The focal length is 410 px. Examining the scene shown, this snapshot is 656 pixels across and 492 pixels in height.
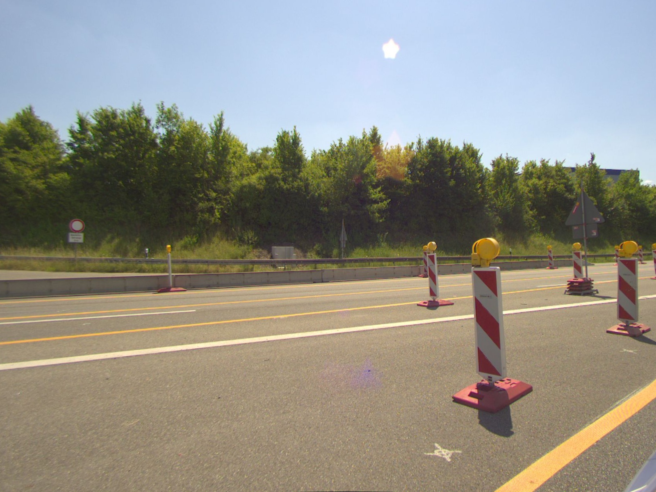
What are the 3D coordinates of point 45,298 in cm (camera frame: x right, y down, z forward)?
(-805, 143, 1206)

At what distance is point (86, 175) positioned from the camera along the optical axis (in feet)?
107

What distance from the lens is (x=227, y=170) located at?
3397 centimetres

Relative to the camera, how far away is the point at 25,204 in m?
30.6

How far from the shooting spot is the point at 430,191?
39.1 m

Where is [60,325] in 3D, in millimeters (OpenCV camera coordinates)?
(-4861, 1387, 7675)

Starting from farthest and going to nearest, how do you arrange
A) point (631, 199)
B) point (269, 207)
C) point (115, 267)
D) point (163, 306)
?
point (631, 199) > point (269, 207) > point (115, 267) > point (163, 306)

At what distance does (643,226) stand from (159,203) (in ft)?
199

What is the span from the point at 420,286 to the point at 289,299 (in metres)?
5.29

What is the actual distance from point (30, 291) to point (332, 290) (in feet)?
29.7

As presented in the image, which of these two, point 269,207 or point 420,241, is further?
point 420,241

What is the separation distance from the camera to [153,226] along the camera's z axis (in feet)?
103

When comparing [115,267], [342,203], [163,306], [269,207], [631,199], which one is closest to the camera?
[163,306]

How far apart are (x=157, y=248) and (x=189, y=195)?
5.55 metres

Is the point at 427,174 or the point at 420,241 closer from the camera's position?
the point at 420,241

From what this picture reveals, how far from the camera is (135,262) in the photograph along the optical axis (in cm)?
2416

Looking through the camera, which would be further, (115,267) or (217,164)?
(217,164)

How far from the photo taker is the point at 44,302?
11.1m

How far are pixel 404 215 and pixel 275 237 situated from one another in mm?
13429

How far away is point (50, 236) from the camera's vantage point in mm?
29798

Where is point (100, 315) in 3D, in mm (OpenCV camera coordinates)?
(-4734, 1390, 8767)

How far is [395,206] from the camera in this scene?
38.7m

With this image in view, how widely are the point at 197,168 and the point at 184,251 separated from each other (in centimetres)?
830
